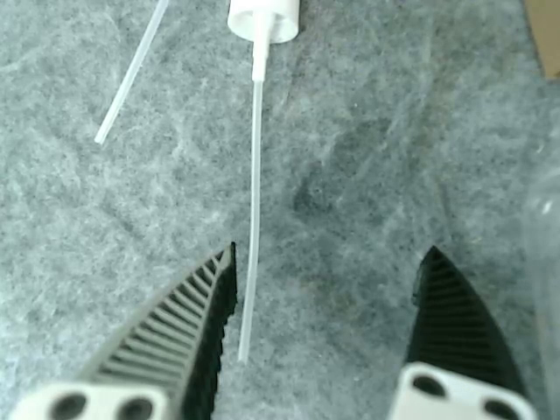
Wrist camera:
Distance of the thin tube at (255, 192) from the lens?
13.2 centimeters
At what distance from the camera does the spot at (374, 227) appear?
12.6 centimeters
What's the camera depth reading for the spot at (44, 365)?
14.5 centimeters
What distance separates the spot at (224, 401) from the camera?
13.5 centimeters
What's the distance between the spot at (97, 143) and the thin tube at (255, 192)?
6.0 centimeters
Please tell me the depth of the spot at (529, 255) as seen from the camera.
12.0 centimeters
